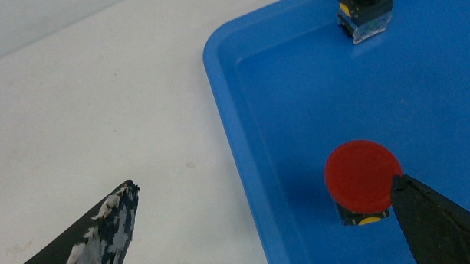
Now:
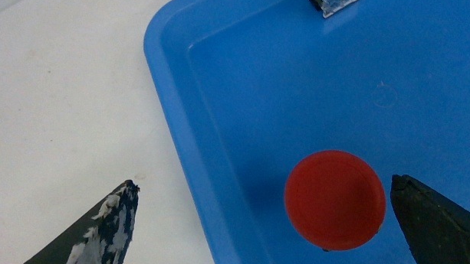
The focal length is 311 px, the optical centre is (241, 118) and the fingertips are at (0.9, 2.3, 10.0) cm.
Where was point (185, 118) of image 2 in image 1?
[237, 116]
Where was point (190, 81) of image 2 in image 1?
[238, 88]
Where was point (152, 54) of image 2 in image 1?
[210, 64]
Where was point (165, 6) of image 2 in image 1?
[222, 26]
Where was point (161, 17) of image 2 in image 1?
[218, 34]
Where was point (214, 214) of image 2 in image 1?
[261, 201]
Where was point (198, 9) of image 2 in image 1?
[249, 30]
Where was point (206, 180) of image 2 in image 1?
[254, 169]
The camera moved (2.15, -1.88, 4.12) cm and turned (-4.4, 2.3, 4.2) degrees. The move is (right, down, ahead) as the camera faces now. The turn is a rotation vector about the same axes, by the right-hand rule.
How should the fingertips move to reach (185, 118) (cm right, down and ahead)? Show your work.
Same point in image 1: (237, 116)
Lens distortion: small
Corrected for the turn = (237, 116) rotated by (4.4, -2.3, -4.2) degrees = (223, 93)
Shift in x = 223 - 185 = 38 px
Pixels from centre = 223 - 241 = -18 px
Depth = (focal length * move right - pixels from centre * move ahead) / shift = (311 * 2.15 - (-18) * 4.12) / 38 = (668.65 - (-74.16)) / 38 = 742.81 / 38 = 19.5 cm
Right of the camera = (x - centre x) * depth / focal length = (185 - 241) * 19.5 / 311 = -3.5 cm
Down from the camera = (y - centre y) * depth / focal length = (118 - 118) * 19.5 / 311 = 0.0 cm
Offset = (right, down, depth) - fingertips = (-3.5, 0.0, 19.5) - (0.9, 2.3, 10.0) = (-4.4, -2.3, 9.5) cm
Between the fingers? no
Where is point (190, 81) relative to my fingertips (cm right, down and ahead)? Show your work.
Same point in image 1: (238, 88)
Lens distortion: small
Corrected for the turn = (238, 88) rotated by (4.4, -2.3, -4.2) degrees = (222, 64)
Shift in x = 222 - 190 = 32 px
Pixels from centre = 222 - 241 = -19 px
Depth = (focal length * move right - pixels from centre * move ahead) / shift = (311 * 2.15 - (-19) * 4.12) / 32 = (668.65 - (-78.28)) / 32 = 746.93 / 32 = 23.3 cm
Right of the camera = (x - centre x) * depth / focal length = (190 - 241) * 23.3 / 311 = -3.8 cm
Down from the camera = (y - centre y) * depth / focal length = (81 - 118) * 23.3 / 311 = -2.8 cm
Offset = (right, down, depth) - fingertips = (-3.8, -2.8, 23.3) - (0.9, 2.3, 10.0) = (-4.7, -5.1, 13.3) cm
Between the fingers? no
